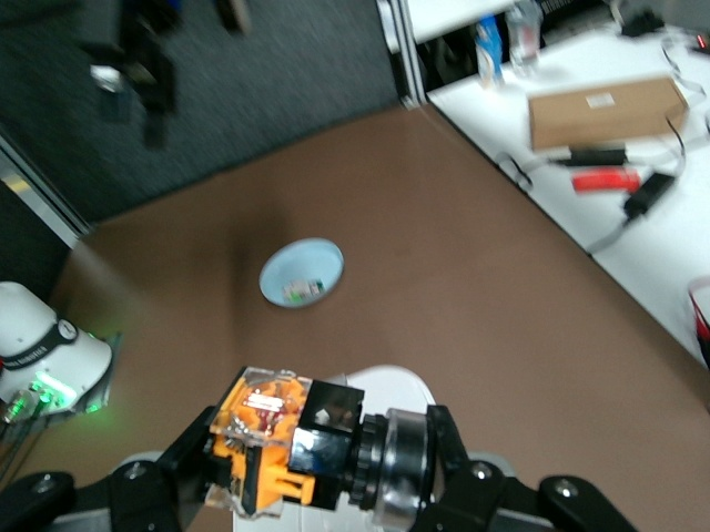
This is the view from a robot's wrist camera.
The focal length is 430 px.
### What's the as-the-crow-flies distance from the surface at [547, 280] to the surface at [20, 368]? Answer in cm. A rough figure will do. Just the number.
95

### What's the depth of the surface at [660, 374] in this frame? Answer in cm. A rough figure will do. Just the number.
57

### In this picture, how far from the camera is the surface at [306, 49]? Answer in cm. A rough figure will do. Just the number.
130

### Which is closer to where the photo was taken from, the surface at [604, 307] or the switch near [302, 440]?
switch near [302, 440]

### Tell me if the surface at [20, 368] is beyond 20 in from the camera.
Yes

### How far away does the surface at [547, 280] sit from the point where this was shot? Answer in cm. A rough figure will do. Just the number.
74

